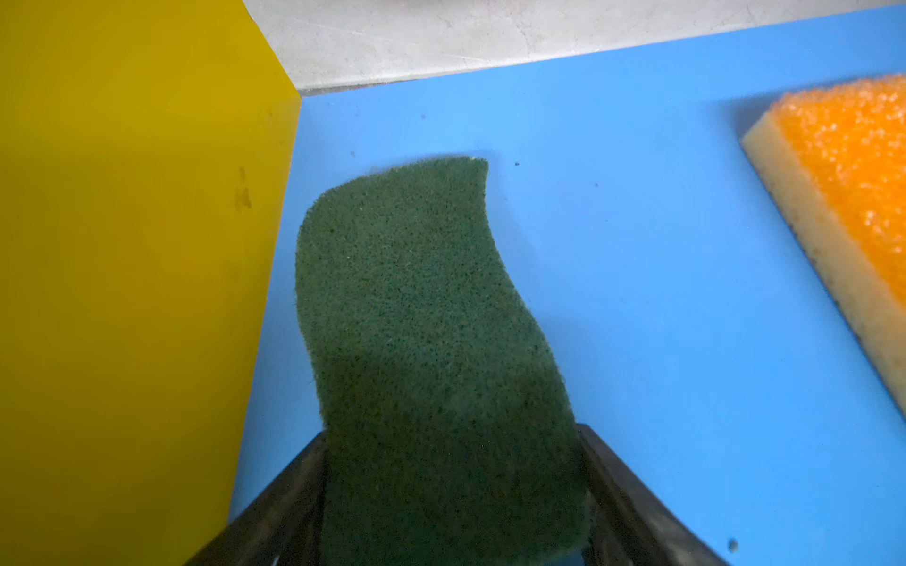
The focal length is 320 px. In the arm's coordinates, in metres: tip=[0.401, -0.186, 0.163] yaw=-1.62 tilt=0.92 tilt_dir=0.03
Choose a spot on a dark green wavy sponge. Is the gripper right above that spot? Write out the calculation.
Dark green wavy sponge: pixel (431, 318)
Where the gripper would land: (454, 448)
Gap right in the picture ≈ -0.005 m
Gap up in the picture ≈ 0.034 m
Picture right, in the arm's axes = (cos(yaw), sin(yaw)) = (cos(-1.62), sin(-1.62)) = (-0.049, -0.999)
Picture up, in the arm's axes = (-sin(yaw), cos(yaw)) = (0.999, -0.049)
Move = gap right * picture right + gap up * picture up = -0.005 * (-0.049, -0.999) + 0.034 * (0.999, -0.049) = (0.034, 0.003) m
New position = tip + move = (0.401, -0.186) + (0.034, 0.003) = (0.435, -0.183) m
Length of the move = sqrt(0.034^2 + 0.003^2) = 0.034 m
Lined up (within 0.02 m)? 0.034 >= 0.02, so no
